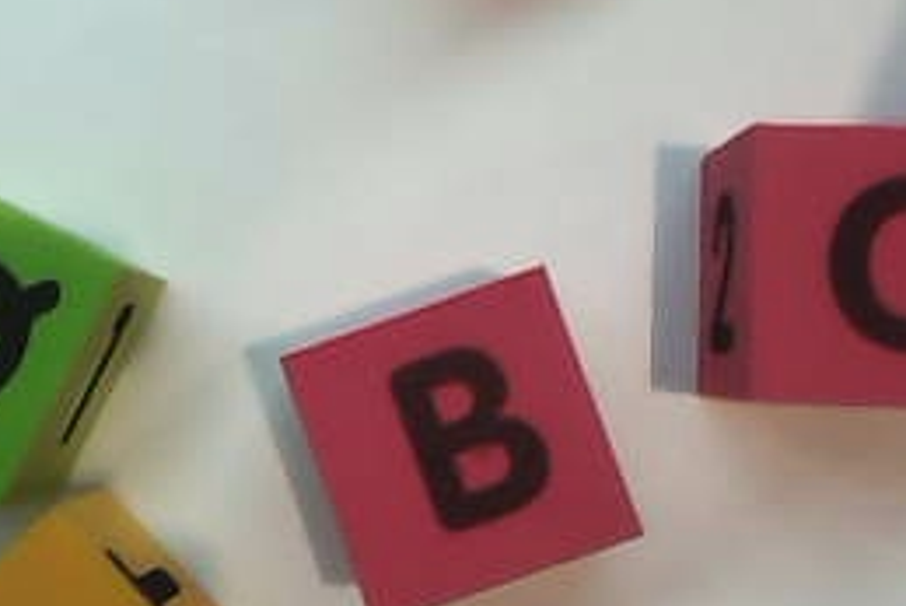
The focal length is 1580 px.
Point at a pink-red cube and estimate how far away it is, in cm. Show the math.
Pixel: (876, 257)
Edge pixels: (878, 127), (878, 404)
Span in pixels = 404 - 127 = 277 px
Real span ≈ 4.8 cm
Distance from the camera = focal length · real span / span in pixels = 1580 · 4.8 / 277 = 27.4 cm
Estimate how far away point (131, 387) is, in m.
0.331
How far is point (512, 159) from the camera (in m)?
0.329
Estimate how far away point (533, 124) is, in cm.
33.0
